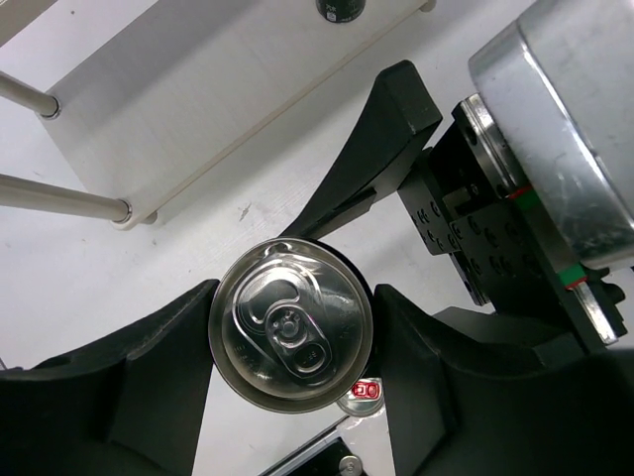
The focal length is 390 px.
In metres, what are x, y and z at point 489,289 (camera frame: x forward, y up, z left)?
(0.146, -0.017, -0.067)

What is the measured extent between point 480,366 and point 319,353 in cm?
6.3

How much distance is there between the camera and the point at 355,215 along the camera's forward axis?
18.8 centimetres

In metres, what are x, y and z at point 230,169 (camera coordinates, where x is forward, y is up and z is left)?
(0.514, 0.099, 0.110)

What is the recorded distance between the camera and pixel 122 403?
0.073 metres

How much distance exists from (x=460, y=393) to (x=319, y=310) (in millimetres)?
66

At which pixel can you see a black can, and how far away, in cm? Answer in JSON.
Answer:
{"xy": [290, 327], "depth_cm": 12.4}

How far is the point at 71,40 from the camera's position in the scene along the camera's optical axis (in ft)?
1.776

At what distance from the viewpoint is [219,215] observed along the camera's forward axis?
513mm

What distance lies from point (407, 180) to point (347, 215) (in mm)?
33

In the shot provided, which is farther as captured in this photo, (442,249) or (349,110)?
(349,110)

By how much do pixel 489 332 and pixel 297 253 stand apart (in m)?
0.067

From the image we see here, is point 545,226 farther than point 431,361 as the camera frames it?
Yes

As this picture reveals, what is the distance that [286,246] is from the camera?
0.419 feet

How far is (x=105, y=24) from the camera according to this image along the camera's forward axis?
0.538 meters

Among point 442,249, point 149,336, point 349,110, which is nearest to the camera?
point 149,336

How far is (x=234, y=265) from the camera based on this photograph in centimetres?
12.8

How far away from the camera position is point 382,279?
0.488 metres
